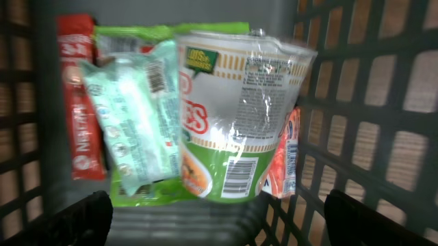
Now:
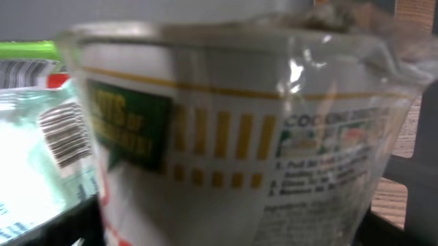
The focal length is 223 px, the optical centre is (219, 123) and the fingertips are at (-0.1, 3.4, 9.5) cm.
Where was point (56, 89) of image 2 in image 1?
[149, 52]
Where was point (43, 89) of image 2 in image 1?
[140, 53]
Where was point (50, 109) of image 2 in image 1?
[148, 62]
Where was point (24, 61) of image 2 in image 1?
[125, 38]
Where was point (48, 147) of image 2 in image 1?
[147, 81]
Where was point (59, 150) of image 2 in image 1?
[151, 83]
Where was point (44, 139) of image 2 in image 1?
[145, 77]
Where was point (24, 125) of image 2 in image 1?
[138, 69]
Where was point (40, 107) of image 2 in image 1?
[143, 61]
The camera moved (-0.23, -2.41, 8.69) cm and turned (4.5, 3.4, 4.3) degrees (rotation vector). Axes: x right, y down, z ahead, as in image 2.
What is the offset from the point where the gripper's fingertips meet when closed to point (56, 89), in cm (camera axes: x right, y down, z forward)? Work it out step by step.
Match in image 1: (149, 52)
Lens distortion: small
Without the rotation = (149, 52) rotated by (-4.5, -3.4, -4.3) degrees = (131, 75)
Parallax in x = 131 - 56 = 75 px
Pixels from centre = 131 - 219 = -88 px
Depth = (focal length * move right - pixels from centre * move ahead) / parallax = (223 * (-0.23) - (-88) * 8.69) / 75 = (-51.29 - (-764.72)) / 75 = 713.43 / 75 = 9.5 cm
Right of the camera = (x - centre x) * depth / focal length = (56 - 219) * 9.5 / 223 = -6.9 cm
Down from the camera = (y - centre y) * depth / focal length = (89 - 123) * 9.5 / 223 = -1.4 cm
From the fingertips = (right, down, depth) - fingertips = (-6.9, -1.4, 9.5) - (-0.1, 3.4, 9.5) = (-6.8, -4.8, 0.0) cm
Is that point where the fingertips would close? no
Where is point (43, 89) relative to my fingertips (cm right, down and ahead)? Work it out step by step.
Match in image 1: (140, 53)
Lens distortion: small
Without the rotation = (140, 53) rotated by (-4.5, -3.4, -4.3) degrees = (122, 77)
Parallax in x = 122 - 43 = 79 px
Pixels from centre = 122 - 219 = -97 px
Depth = (focal length * move right - pixels from centre * move ahead) / parallax = (223 * (-0.23) - (-97) * 8.69) / 79 = (-51.29 - (-842.93)) / 79 = 791.64 / 79 = 10.0 cm
Right of the camera = (x - centre x) * depth / focal length = (43 - 219) * 10.0 / 223 = -7.9 cm
Down from the camera = (y - centre y) * depth / focal length = (89 - 123) * 10.0 / 223 = -1.5 cm
From the fingertips = (right, down, depth) - fingertips = (-7.9, -1.5, 10.0) - (-0.1, 3.4, 9.5) = (-7.8, -4.9, 0.5) cm
Is that point where the fingertips would close? no
